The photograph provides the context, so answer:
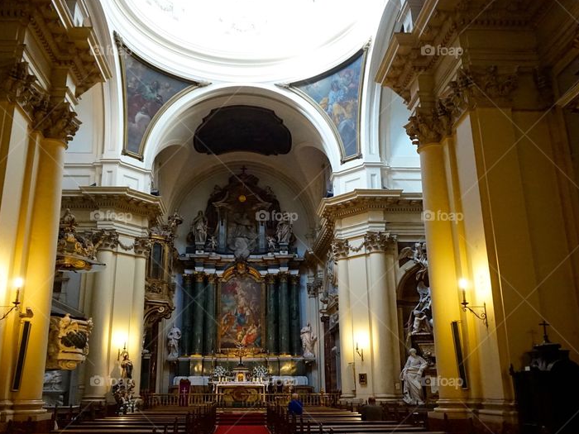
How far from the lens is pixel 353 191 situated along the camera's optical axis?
1751 cm

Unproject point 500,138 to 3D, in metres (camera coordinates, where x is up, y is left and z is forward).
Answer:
(1.19, -3.20, 8.28)

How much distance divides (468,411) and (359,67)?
1303cm

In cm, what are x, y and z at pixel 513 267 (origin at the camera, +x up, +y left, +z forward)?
(-73, -319, 771)

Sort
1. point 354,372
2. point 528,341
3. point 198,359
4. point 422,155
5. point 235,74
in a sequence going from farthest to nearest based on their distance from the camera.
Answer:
point 198,359
point 235,74
point 354,372
point 422,155
point 528,341

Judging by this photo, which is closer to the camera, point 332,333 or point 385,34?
point 385,34

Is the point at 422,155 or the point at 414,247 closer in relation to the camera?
the point at 422,155

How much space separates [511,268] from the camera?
771 centimetres

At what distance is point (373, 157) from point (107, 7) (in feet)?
31.8

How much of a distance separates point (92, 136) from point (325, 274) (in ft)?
37.1

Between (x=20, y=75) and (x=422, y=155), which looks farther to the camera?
(x=422, y=155)

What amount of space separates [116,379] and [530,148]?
12.7 meters

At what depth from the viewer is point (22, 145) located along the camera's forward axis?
26.6 feet

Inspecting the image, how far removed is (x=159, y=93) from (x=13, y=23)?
10537mm

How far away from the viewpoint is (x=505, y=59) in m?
8.73

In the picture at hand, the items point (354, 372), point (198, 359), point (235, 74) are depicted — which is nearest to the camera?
point (354, 372)

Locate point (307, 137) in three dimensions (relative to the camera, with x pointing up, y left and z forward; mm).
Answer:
(3296, -720, 22142)

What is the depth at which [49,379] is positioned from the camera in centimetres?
1477

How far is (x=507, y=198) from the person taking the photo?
8.00 metres

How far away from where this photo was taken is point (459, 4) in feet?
28.6

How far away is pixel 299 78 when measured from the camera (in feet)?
65.1

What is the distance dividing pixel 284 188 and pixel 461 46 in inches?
749

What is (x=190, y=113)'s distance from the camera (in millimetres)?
20127
